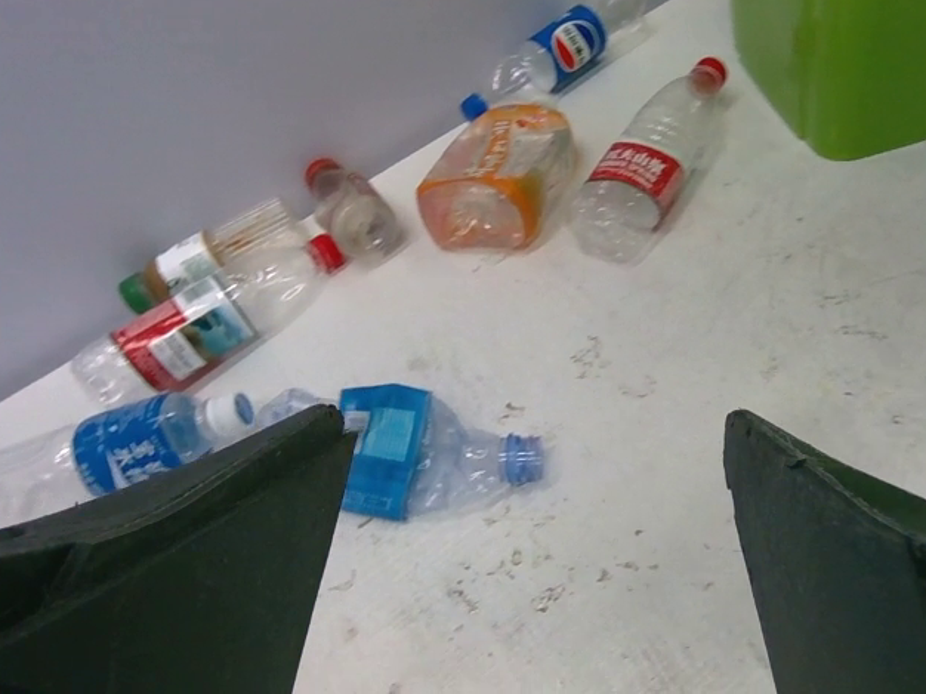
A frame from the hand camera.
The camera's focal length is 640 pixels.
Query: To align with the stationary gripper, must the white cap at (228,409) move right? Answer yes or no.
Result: yes
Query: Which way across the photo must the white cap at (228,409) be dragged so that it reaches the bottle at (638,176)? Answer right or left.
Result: right
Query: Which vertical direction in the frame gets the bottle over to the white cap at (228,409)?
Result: down
